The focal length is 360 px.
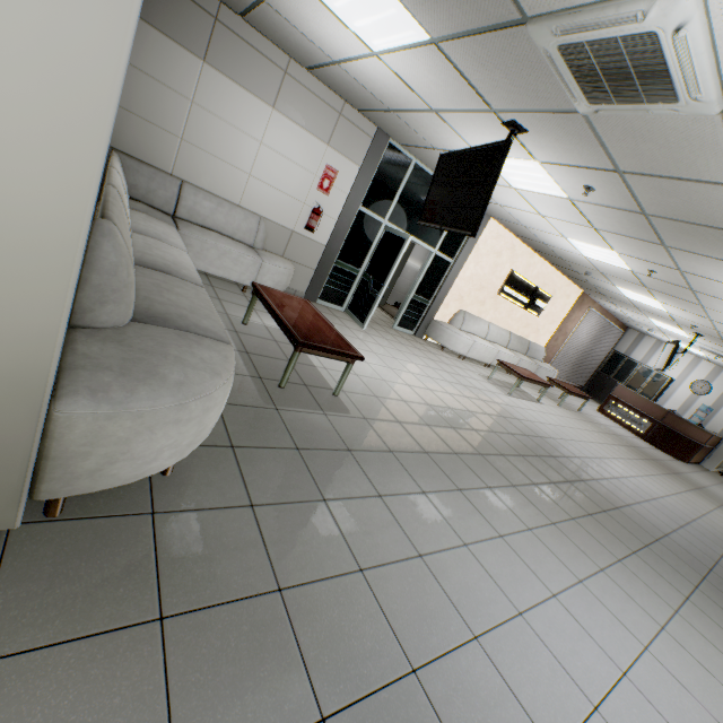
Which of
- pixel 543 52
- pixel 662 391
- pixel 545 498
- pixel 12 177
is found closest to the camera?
pixel 12 177

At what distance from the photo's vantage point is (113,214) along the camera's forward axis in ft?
6.14

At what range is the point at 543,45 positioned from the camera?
2.48 m

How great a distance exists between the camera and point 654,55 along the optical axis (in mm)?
2131

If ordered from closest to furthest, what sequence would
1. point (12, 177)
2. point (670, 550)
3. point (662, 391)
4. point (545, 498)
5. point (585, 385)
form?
point (12, 177) → point (545, 498) → point (670, 550) → point (662, 391) → point (585, 385)

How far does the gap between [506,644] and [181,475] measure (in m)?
2.04

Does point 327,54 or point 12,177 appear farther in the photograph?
point 327,54

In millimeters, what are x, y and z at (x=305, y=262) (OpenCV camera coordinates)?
(-1065, -1882, 6883)

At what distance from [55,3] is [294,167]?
5.65 m

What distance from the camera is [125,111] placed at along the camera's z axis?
465cm

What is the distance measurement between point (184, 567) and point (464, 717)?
4.52ft

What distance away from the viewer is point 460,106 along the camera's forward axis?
4.05 meters

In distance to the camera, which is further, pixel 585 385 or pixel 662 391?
pixel 585 385

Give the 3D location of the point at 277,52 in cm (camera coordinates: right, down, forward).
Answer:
(-119, -435, 509)

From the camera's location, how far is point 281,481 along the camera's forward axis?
2.33 metres

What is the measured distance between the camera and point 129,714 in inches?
43.9

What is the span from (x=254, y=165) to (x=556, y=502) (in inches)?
246

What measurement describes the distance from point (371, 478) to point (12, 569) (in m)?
2.03

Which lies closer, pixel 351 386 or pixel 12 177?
pixel 12 177

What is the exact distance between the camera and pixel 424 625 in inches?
73.9

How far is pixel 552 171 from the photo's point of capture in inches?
175

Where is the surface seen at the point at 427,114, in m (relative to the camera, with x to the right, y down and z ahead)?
(0.86, -3.21, 4.70)

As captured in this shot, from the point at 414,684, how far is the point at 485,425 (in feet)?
13.6
